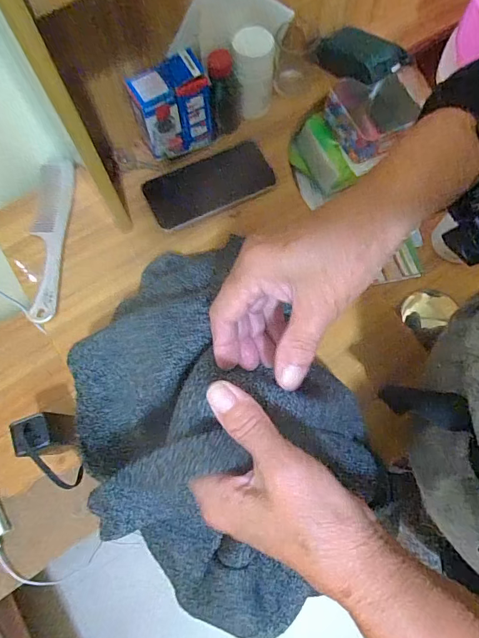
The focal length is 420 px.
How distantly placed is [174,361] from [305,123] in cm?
43.6

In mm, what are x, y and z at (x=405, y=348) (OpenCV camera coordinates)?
(184, 33, 463)

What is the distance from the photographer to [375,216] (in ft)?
0.769

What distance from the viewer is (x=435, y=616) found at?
7.69 inches

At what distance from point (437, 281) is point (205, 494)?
1.672 feet

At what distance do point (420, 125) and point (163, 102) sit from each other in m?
0.317

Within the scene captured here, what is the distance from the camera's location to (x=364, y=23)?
0.615 metres

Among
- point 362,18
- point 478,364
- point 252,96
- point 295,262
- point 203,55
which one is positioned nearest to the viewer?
point 295,262

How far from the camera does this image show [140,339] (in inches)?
12.69

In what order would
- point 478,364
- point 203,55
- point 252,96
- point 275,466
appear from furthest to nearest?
point 252,96 → point 203,55 → point 478,364 → point 275,466

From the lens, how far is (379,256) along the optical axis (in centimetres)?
23.7

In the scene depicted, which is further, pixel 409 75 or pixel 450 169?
pixel 409 75

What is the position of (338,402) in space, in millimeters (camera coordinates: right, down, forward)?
(78, 66, 329)

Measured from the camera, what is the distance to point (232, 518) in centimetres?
21.8

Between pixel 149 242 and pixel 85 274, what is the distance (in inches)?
3.38

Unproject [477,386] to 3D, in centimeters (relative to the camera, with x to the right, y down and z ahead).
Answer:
(15.1, 4.3, 26.5)

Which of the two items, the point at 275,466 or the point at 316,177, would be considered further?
the point at 316,177

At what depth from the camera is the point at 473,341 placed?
0.279m

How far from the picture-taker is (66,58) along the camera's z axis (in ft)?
1.411

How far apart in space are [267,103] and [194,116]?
104mm

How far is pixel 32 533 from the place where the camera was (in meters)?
0.657

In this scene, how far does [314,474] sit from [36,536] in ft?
2.057

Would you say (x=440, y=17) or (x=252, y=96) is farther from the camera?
(x=440, y=17)
